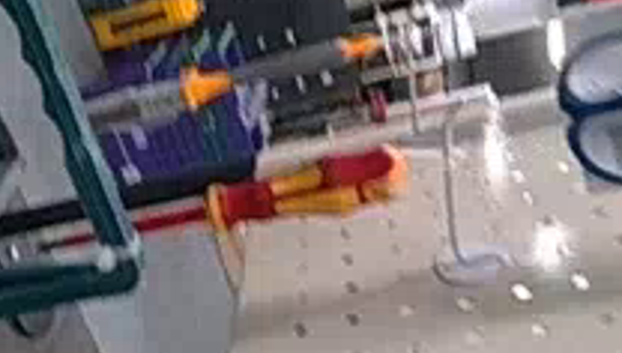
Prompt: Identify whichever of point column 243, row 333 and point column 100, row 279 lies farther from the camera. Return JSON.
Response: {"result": "point column 243, row 333"}

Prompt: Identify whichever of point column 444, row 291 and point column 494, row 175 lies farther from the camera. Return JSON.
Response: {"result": "point column 494, row 175"}

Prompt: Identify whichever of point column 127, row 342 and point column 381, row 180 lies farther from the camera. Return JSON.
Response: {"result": "point column 127, row 342"}

